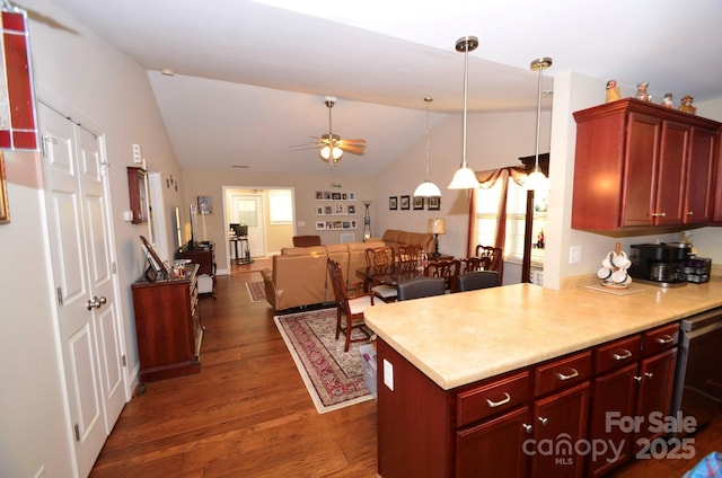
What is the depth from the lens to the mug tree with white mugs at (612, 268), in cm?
230.7
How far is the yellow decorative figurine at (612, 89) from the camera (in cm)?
208.8
